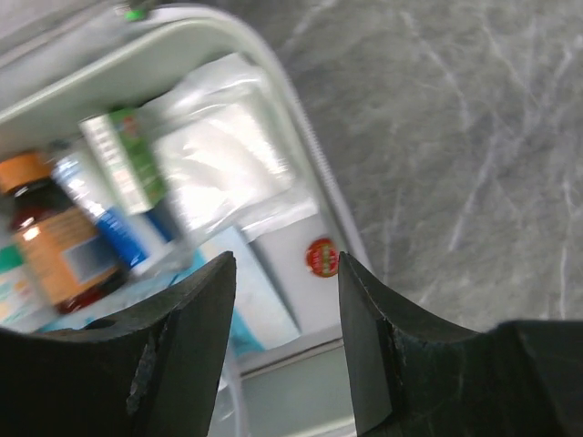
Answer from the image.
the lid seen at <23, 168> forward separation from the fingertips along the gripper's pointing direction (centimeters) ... 7.6
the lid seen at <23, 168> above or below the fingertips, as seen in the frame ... above
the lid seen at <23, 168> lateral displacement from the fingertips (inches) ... 6.4 to the left
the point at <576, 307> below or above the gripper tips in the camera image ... below
